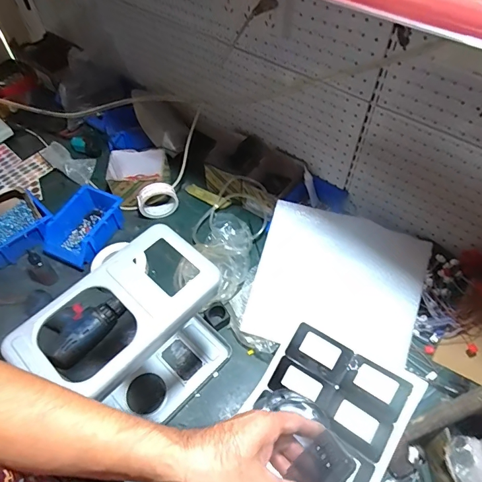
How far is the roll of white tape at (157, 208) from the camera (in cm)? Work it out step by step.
Endpoints: (137, 200), (178, 200)
Real size ≈ 10.2 cm
Apparent size = 178 − 137 = 41 px
Focal length ≈ 380 px
Distance = focal length × real size ÷ apparent size = 380 × 10.2 ÷ 41 = 94.5 cm
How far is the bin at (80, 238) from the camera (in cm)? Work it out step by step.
Endpoints: (112, 194), (55, 258)
Real size ≈ 20.6 cm
Apparent size = √((112 − 55)² + (258 − 194)²) = 86 px
Distance = focal length × real size ÷ apparent size = 380 × 20.6 ÷ 86 = 91.0 cm
